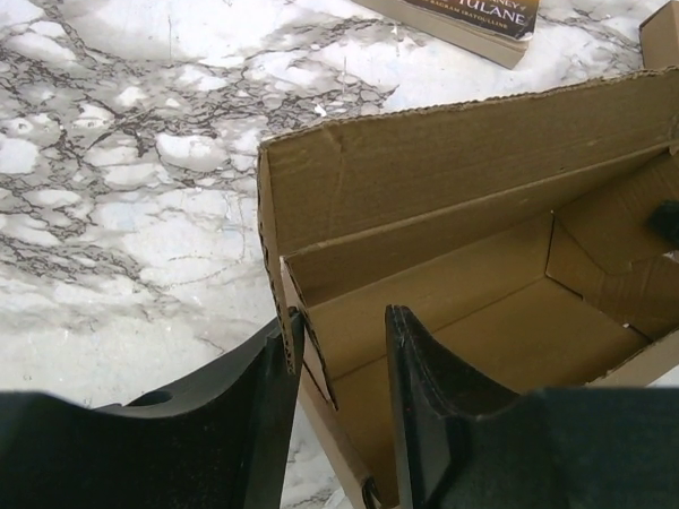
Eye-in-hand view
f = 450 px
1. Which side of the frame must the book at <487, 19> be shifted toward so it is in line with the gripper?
Left.
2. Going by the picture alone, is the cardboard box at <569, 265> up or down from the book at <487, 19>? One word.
Down.
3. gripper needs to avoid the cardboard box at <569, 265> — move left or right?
Left.
